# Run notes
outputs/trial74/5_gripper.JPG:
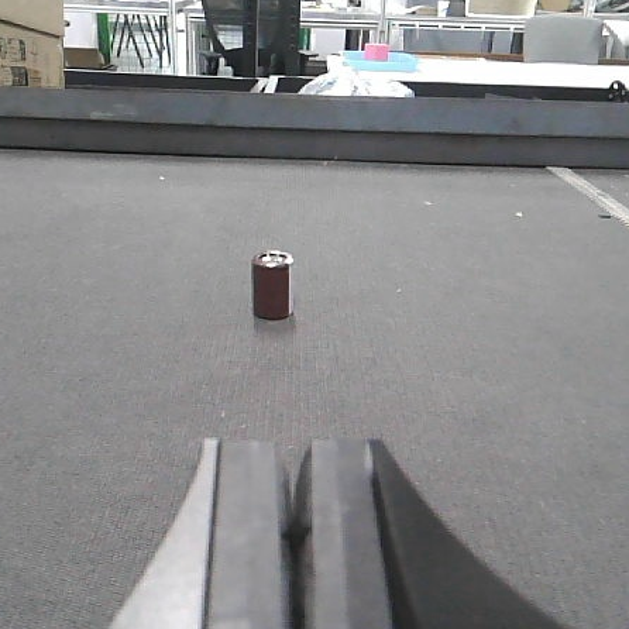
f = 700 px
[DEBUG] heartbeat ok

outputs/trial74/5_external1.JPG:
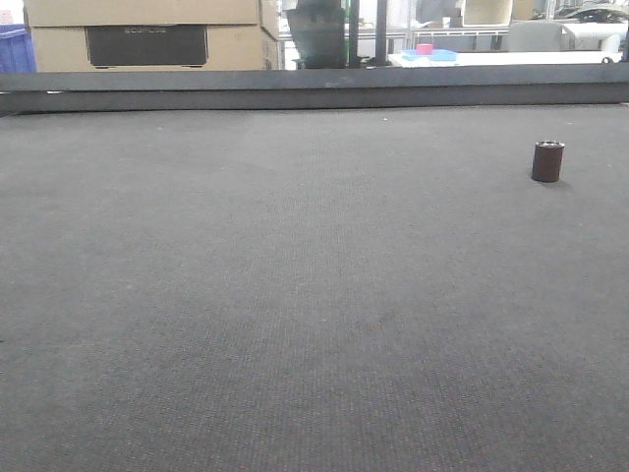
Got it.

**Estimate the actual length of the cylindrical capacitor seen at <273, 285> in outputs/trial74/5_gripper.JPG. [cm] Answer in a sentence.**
From one end to the other, the cylindrical capacitor seen at <273, 285> in outputs/trial74/5_gripper.JPG is roughly 5.2 centimeters.

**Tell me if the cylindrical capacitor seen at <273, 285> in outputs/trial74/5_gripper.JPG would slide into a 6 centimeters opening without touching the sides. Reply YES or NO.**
YES.

